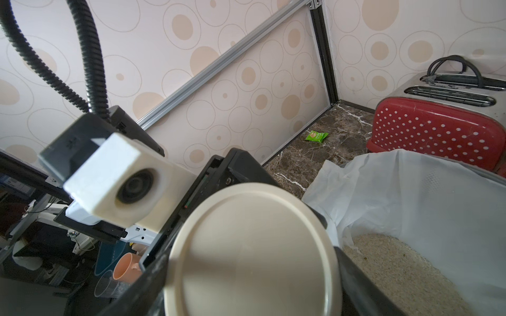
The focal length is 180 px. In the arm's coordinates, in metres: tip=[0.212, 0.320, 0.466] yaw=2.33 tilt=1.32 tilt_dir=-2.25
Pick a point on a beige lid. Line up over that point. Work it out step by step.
Beige lid: pixel (253, 260)
Where the gripper would land: (253, 258)
Error right in the image ≈ 0.003 m
Error up in the image ≈ -0.004 m
Image right, in the arm's axes = (cos(yaw), sin(yaw)) = (cos(2.33), sin(2.33)) = (-0.688, 0.725)
Image up, in the arm's axes = (-sin(yaw), cos(yaw)) = (-0.725, -0.688)
Move = error right · image right + error up · image up = 0.003 · (-0.688, 0.725) + (-0.004) · (-0.725, -0.688) = (0.001, 0.005) m
Target = tip + move = (0.212, 0.320) + (0.001, 0.005) = (0.213, 0.325) m
Length of the move = √(0.001² + 0.005²) = 0.005 m
Lined up before the move (within 0.02 m)? 0.005 < 0.02, so yes
